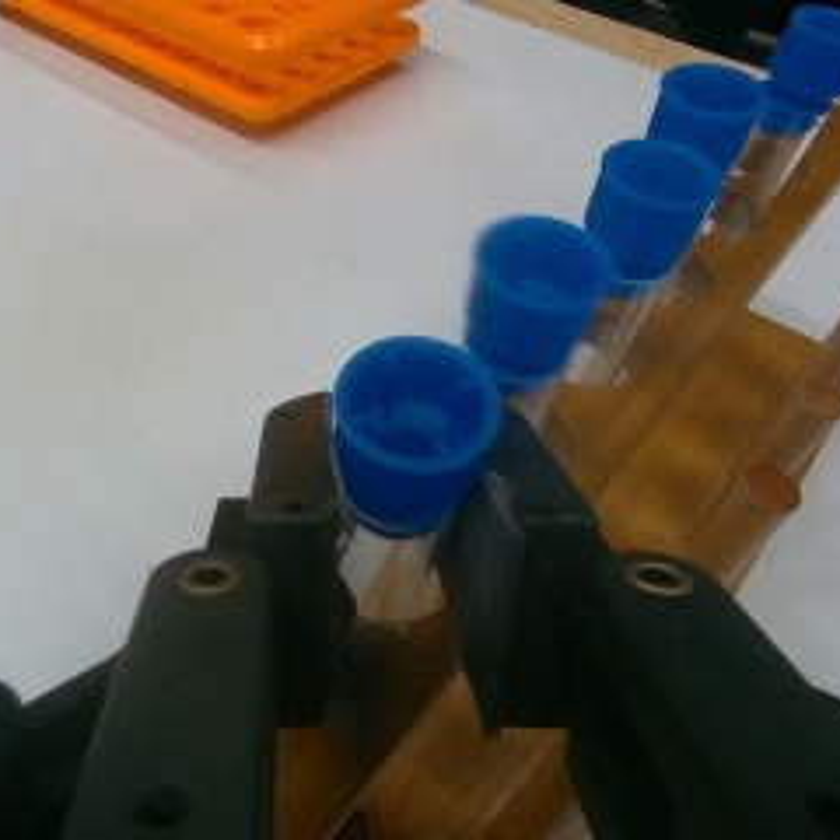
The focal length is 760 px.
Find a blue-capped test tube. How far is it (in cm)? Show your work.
Position in the image: (414, 390)
Endpoints: (341, 479), (474, 479)
Size in the image = 474 − 341 = 133 px
Physical size ≈ 1.5 cm
Distance from the camera = focal length × physical size ÷ size in the image = 760 × 1.5 ÷ 133 = 8.6 cm
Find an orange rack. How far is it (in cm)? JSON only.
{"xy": [260, 57], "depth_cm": 31.5}
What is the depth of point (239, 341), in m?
0.261
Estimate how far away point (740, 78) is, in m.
0.123
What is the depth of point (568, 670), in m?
0.077
